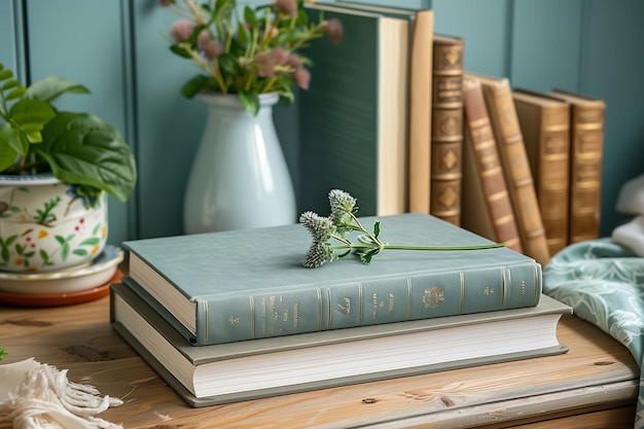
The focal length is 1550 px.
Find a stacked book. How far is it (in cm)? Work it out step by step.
Pixel: (326, 310)
Opposite edges: (113, 316), (567, 307)
Size in the image = sqrt((567 - 113)^2 + (316 - 307)^2) = 454 px
Real size ≈ 27.1 cm
Depth = focal length * real size / size in the image = 1550 * 27.1 / 454 = 92.5 cm
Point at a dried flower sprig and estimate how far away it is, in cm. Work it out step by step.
Pixel: (349, 224)
Opposite edges: (299, 222), (503, 245)
Size in the image = sqrt((503 - 299)^2 + (245 - 222)^2) = 205 px
Real size ≈ 12.4 cm
Depth = focal length * real size / size in the image = 1550 * 12.4 / 205 = 93.8 cm
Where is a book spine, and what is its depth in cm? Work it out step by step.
Pixel: (368, 301)
Opposite edges: (199, 323), (541, 283)
Size in the image = sqrt((541 - 199)^2 + (323 - 283)^2) = 344 px
Real size ≈ 20.3 cm
Depth = focal length * real size / size in the image = 1550 * 20.3 / 344 = 91.5 cm
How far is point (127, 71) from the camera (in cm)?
117.6
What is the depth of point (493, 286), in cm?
94.4
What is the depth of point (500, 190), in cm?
117.0
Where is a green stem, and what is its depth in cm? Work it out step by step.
Pixel: (416, 247)
Opposite edges: (333, 247), (504, 245)
Size in the image = sqrt((504 - 333)^2 + (247 - 245)^2) = 171 px
Real size ≈ 10.6 cm
Depth = focal length * real size / size in the image = 1550 * 10.6 / 171 = 96.1 cm
